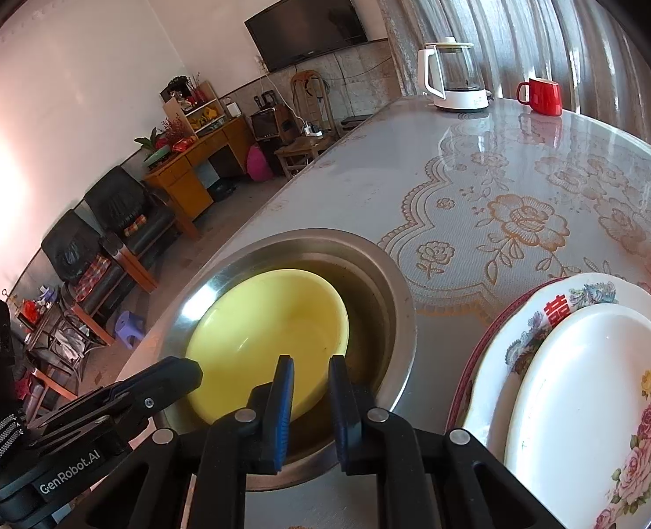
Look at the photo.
> As seen in the photo, which lies farther from the camera: pixel <514, 311> or pixel <519, 259>?
pixel <519, 259>
> Quick one: pixel <531, 309> or pixel <252, 74>, which is farther out from the camera?
pixel <252, 74>
> Which is at a greater distance from the camera, pixel <326, 220> or pixel <302, 364>?
pixel <326, 220>
> How far is pixel <252, 74> from pixel <514, 311>? (Unit: cm) Digits only.
278.1
